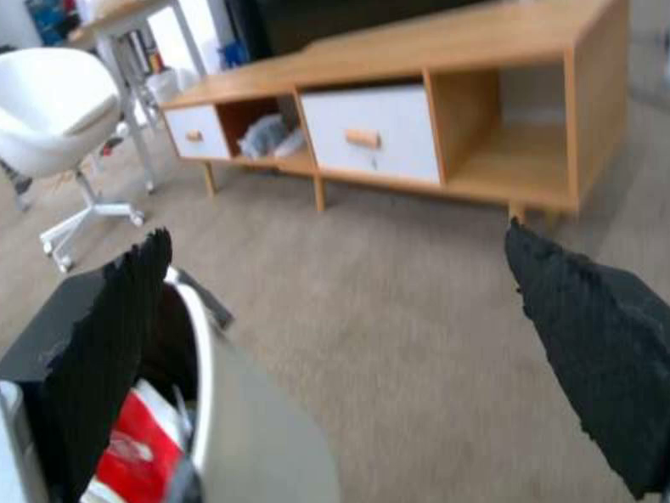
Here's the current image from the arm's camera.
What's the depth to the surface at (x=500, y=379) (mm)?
804 millimetres.

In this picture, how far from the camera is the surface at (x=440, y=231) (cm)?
119.2 centimetres.

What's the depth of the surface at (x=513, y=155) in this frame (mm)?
1024 millimetres.

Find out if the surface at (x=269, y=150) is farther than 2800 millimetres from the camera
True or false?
False.

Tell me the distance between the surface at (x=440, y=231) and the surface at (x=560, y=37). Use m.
0.509 metres.

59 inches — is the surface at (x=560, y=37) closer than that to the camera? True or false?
True.

